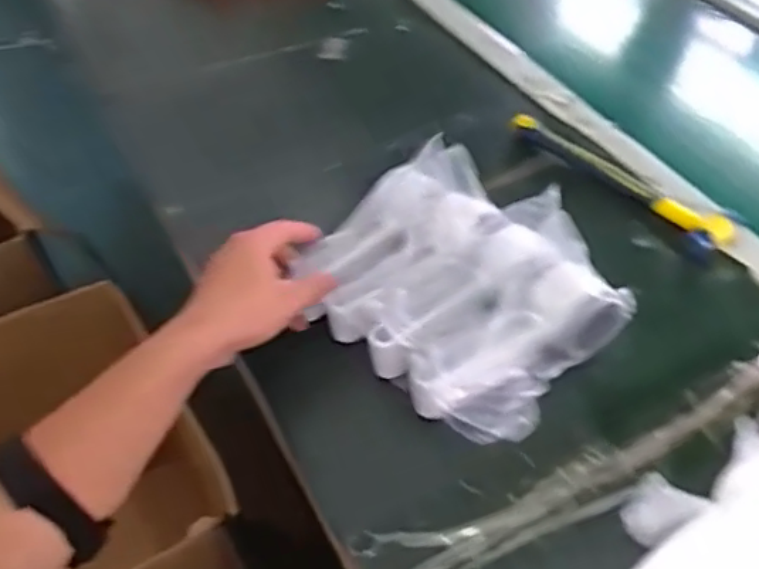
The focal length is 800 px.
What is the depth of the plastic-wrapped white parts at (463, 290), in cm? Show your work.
Opposite edges: (317, 240), (534, 431)
Physical span: about 21.8 cm
Span in pixels = sqrt((534 - 317)^2 + (431 - 240)^2) = 289 px
Depth = focal length * physical span / span in pixels = 800 * 21.8 / 289 = 60.3 cm
